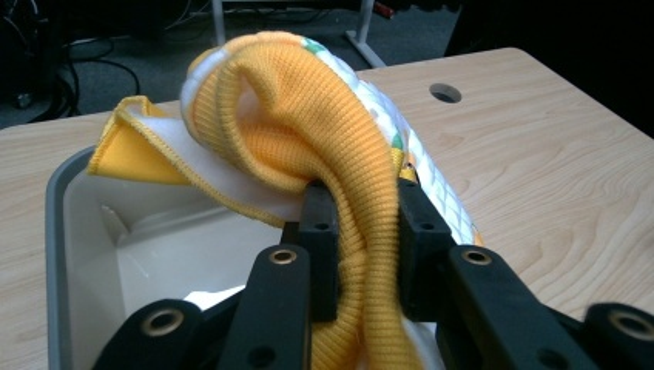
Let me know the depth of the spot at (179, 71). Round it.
approx. 148 cm

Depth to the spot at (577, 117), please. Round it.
approx. 50 cm

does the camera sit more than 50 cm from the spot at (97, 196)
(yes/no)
no

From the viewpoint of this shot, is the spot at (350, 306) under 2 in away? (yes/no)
no

